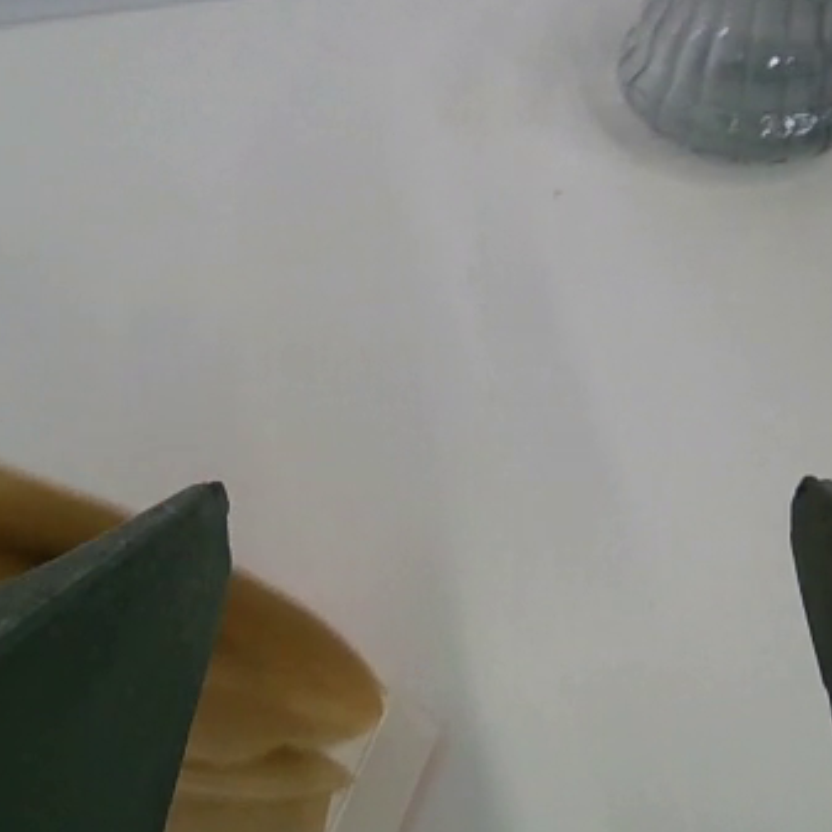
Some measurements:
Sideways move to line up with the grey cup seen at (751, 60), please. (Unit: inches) 3.5in right.
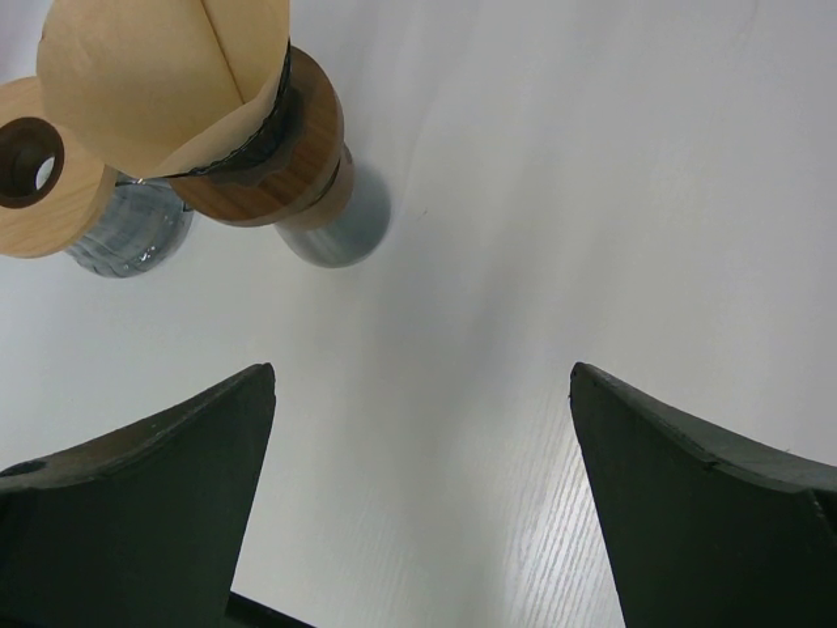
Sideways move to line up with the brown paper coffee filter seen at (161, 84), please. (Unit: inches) 4.6in left.
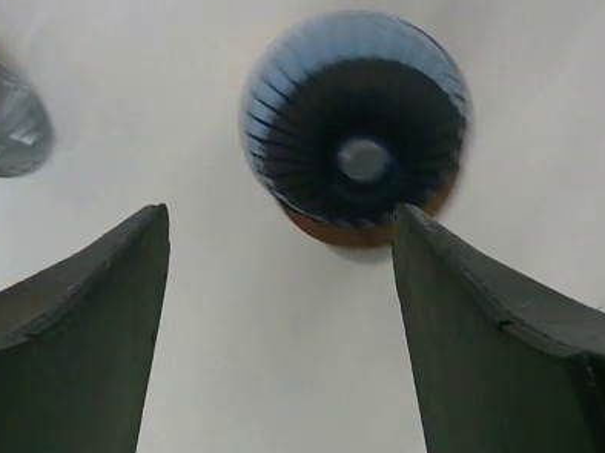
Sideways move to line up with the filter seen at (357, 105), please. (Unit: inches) 1.5in right.
